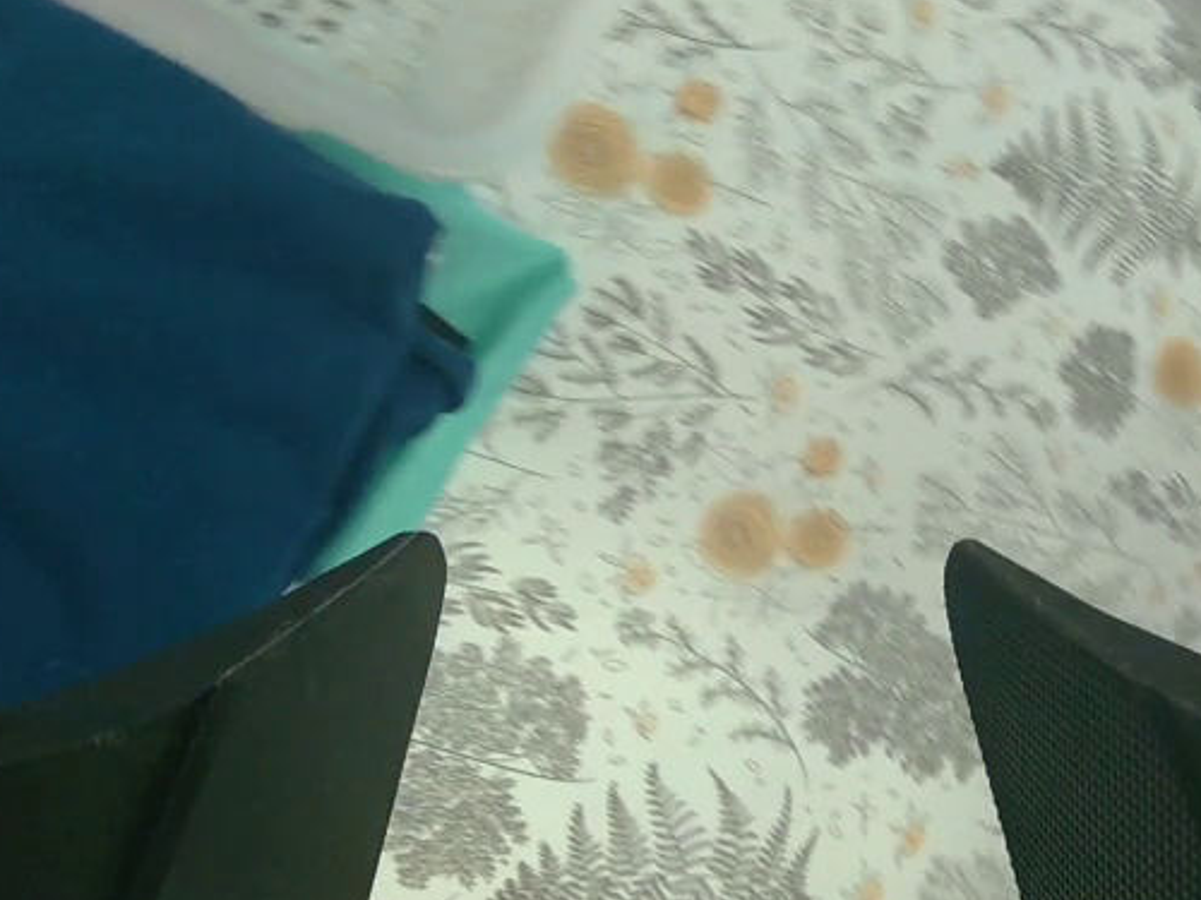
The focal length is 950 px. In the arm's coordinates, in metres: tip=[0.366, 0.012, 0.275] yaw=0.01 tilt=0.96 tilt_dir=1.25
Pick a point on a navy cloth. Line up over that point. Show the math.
Navy cloth: pixel (193, 358)
Spot straight below the gripper: (441, 491)
Error right in the picture ≈ -0.080 m
Error up in the picture ≈ 0.041 m
Picture right, in the arm's axes = (cos(yaw), sin(yaw)) = (cos(0.01), sin(0.01)) = (1.000, 0.010)
Picture up, in the arm's axes = (-sin(yaw), cos(yaw)) = (-0.010, 1.000)
Move = error right * picture right + error up * picture up = -0.080 * (1.000, 0.010) + 0.041 * (-0.010, 1.000) = (-0.080, 0.040) m
Goal = tip + move = (0.366, 0.012) + (-0.080, 0.040) = (0.286, 0.052) m
Distance to move = sqrt((-0.080)^2 + 0.040^2) = 0.089 m
Already lined up (within 0.02 m)? 0.089 >= 0.02, so no
